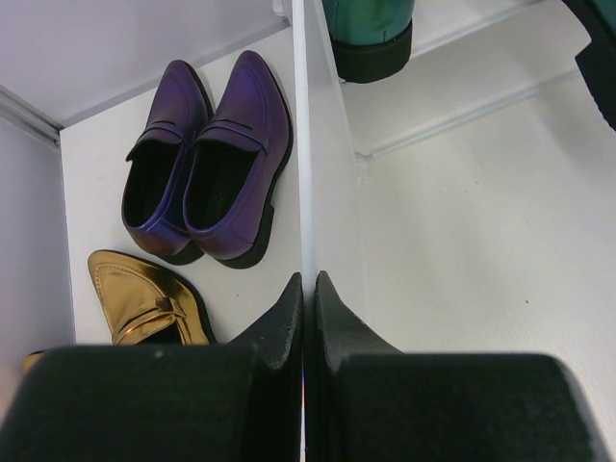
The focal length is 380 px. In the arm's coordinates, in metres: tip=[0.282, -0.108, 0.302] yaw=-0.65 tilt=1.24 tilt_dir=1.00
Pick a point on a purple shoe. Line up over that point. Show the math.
Purple shoe: at (161, 154)
Spot straight below the gripper: (370, 339)
Gap right in the picture: about -0.233 m
Gap up in the picture: about 0.214 m
Picture right, in the arm's axes = (cos(yaw), sin(yaw)) = (cos(-0.65), sin(-0.65)) = (0.796, -0.605)
Picture up, in the arm's axes = (-sin(yaw), cos(yaw)) = (0.605, 0.796)
Move = gap right * picture right + gap up * picture up = -0.233 * (0.796, -0.605) + 0.214 * (0.605, 0.796) = (-0.056, 0.311) m
New position = tip + move = (0.282, -0.108) + (-0.056, 0.311) = (0.226, 0.203) m
Distance to move = sqrt((-0.056)^2 + 0.311^2) = 0.316 m
Lined up before the move (within 0.02 m)? 0.316 >= 0.02, so no
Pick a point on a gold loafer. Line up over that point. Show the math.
Gold loafer: at (150, 305)
Spot straight below the gripper: (370, 339)
Gap right in the picture: about -0.237 m
Gap up in the picture: about 0.036 m
Picture right, in the arm's axes = (cos(yaw), sin(yaw)) = (cos(-0.65), sin(-0.65)) = (0.796, -0.605)
Picture up, in the arm's axes = (-sin(yaw), cos(yaw)) = (0.605, 0.796)
Move = gap right * picture right + gap up * picture up = -0.237 * (0.796, -0.605) + 0.036 * (0.605, 0.796) = (-0.167, 0.172) m
New position = tip + move = (0.282, -0.108) + (-0.167, 0.172) = (0.115, 0.064) m
Distance to move = sqrt((-0.167)^2 + 0.172^2) = 0.240 m
Lined up before the move (within 0.02 m)? 0.240 >= 0.02, so no
